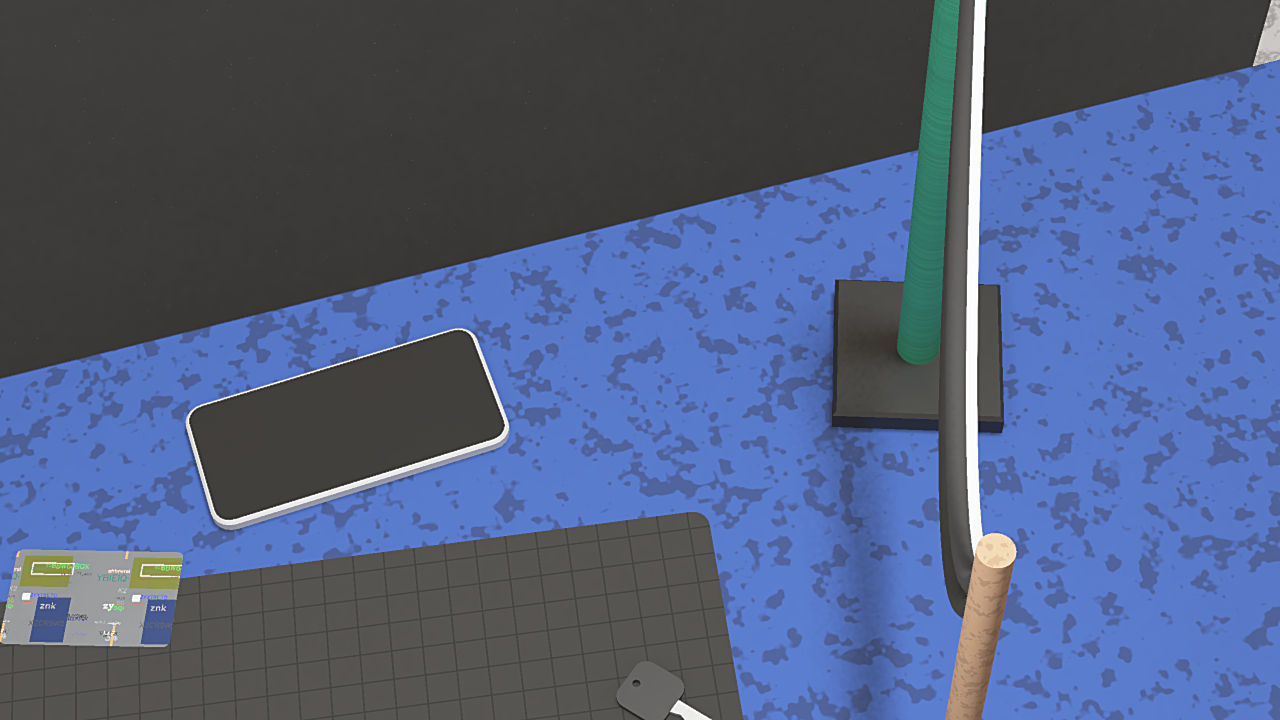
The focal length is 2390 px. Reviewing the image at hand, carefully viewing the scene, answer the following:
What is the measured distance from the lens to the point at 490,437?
1.248m

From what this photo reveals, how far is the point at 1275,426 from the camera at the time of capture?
1.247 metres

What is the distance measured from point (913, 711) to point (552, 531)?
20.6cm

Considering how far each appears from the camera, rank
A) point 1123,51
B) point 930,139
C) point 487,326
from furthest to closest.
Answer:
point 1123,51
point 487,326
point 930,139

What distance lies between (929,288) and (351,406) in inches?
12.20

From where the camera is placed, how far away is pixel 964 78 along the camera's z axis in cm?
97.9

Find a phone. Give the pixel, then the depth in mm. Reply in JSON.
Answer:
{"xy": [346, 428], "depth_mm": 1253}

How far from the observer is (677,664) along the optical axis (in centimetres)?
118.0

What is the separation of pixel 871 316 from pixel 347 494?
11.53 inches

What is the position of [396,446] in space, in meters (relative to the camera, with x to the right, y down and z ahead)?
(-0.127, 0.045, 1.246)

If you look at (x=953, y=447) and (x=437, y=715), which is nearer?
(x=953, y=447)

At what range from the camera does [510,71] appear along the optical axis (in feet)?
5.157

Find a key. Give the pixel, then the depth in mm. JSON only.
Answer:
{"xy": [654, 694], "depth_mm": 1168}

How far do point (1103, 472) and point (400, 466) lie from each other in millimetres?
364

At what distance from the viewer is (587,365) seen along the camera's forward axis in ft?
4.202

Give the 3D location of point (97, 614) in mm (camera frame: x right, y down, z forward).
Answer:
(-273, 128, 1204)

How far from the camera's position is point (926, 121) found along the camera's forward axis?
1099 millimetres

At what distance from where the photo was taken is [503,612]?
119.9cm

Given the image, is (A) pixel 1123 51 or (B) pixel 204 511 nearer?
(B) pixel 204 511
